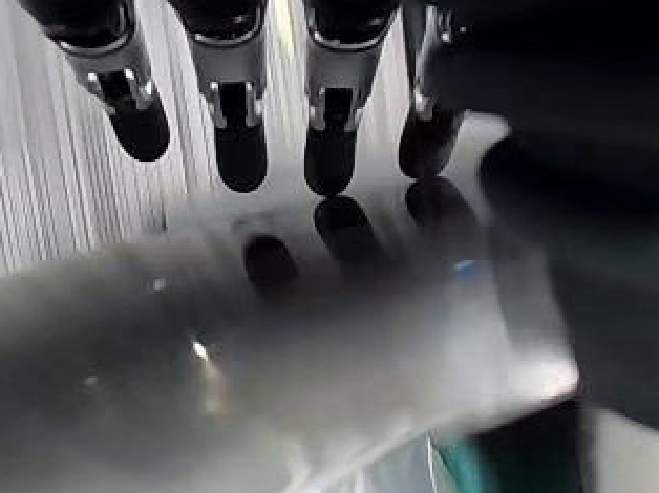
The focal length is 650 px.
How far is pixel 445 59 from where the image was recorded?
0.259ft

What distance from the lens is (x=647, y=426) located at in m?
0.07

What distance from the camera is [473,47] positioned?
0.07 meters

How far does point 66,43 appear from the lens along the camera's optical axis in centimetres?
13.3

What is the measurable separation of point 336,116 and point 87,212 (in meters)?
0.42

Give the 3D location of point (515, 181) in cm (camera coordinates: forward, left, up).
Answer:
(7.3, -2.0, 0.7)

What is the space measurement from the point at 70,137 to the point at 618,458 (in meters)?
0.56

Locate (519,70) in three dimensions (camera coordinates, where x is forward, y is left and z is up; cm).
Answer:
(6.6, -1.8, 1.7)

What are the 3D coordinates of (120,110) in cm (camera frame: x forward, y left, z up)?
(17.4, 5.5, 3.6)

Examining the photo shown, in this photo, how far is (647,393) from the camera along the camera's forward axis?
0.07 m

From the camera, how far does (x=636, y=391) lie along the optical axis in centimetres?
6.7

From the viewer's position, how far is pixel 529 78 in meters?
0.07

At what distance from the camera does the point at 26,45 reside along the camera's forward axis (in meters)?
0.52

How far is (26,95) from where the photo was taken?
53.7cm
